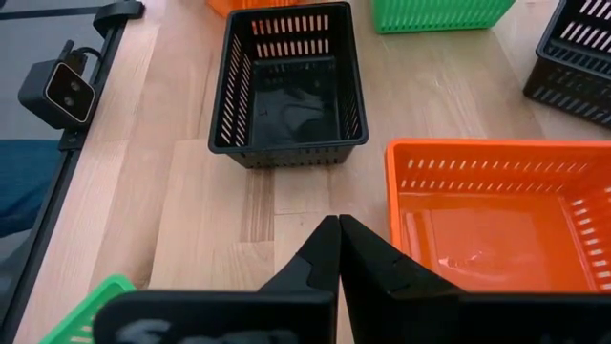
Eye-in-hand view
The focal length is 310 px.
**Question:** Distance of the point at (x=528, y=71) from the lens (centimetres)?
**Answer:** approx. 29.2 centimetres

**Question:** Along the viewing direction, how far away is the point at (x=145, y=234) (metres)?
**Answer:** approx. 0.245 metres

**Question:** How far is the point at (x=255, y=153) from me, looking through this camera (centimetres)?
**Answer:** approx. 22.0 centimetres

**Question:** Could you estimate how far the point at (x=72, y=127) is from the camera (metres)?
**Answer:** approx. 0.287 metres

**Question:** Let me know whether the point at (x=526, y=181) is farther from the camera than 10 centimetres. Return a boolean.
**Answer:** true

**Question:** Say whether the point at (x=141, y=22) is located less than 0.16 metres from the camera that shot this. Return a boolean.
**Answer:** false

